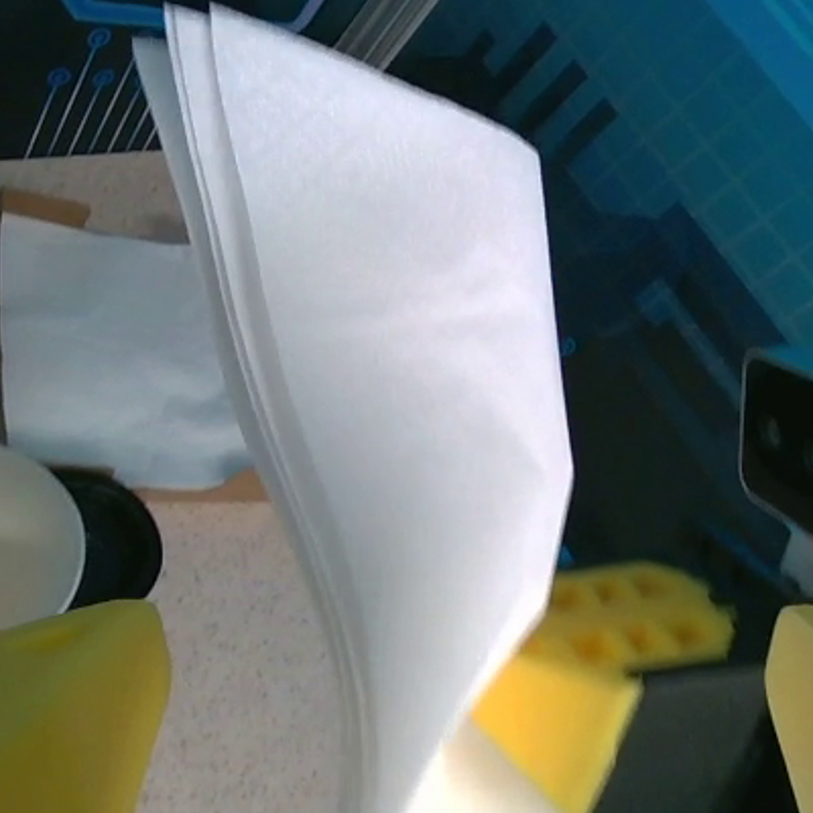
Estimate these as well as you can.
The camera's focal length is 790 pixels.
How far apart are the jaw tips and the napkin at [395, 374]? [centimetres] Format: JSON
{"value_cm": 5.5}

